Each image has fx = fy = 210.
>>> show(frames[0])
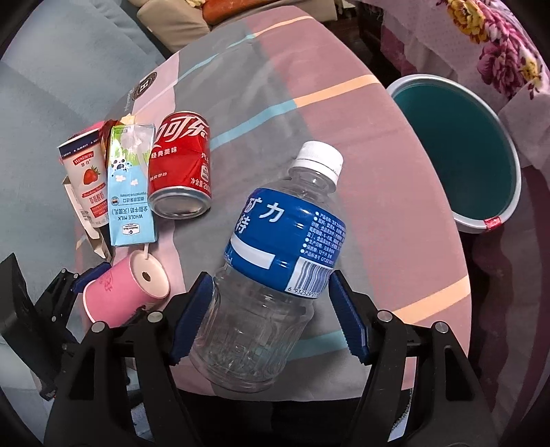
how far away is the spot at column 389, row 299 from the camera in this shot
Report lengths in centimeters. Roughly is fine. 13
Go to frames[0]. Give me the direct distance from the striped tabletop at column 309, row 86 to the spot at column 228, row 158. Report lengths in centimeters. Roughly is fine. 11
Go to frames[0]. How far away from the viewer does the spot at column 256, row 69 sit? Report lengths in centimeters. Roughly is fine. 22
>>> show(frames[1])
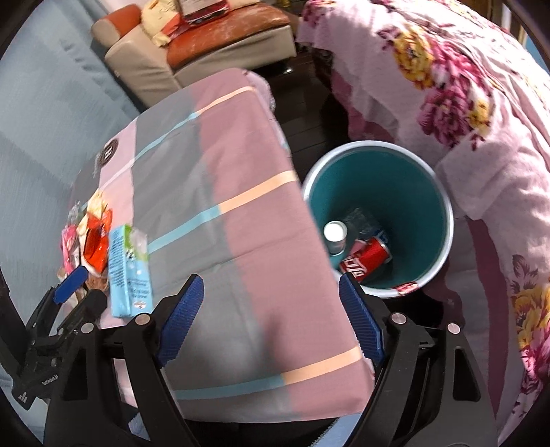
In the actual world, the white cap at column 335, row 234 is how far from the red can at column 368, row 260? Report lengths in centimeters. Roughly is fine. 9
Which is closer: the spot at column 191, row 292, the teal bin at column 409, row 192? spot at column 191, row 292
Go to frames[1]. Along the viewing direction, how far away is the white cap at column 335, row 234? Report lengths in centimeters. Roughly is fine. 40
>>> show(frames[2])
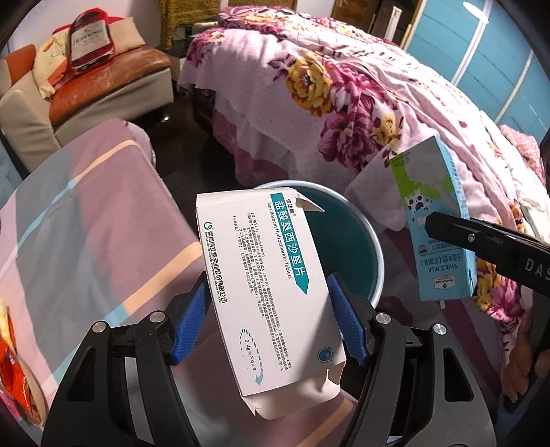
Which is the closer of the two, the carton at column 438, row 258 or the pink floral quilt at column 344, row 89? carton
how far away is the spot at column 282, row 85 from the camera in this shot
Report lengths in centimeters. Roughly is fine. 34
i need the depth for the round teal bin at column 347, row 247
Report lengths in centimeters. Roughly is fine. 34
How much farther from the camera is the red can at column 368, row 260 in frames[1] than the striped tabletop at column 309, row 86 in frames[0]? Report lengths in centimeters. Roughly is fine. 22
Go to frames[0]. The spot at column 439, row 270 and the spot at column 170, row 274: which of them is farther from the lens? spot at column 170, row 274
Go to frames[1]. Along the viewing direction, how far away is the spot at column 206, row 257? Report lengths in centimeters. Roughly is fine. 24
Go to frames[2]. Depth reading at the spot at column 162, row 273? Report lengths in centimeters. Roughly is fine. 17
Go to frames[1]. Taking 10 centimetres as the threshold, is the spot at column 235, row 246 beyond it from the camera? yes
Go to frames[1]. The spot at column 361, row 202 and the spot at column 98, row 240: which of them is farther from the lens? spot at column 361, row 202
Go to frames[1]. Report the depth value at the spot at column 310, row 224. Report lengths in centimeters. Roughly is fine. 22
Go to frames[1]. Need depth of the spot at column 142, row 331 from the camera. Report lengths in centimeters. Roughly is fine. 6
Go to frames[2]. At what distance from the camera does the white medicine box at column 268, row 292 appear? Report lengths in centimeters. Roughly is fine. 10
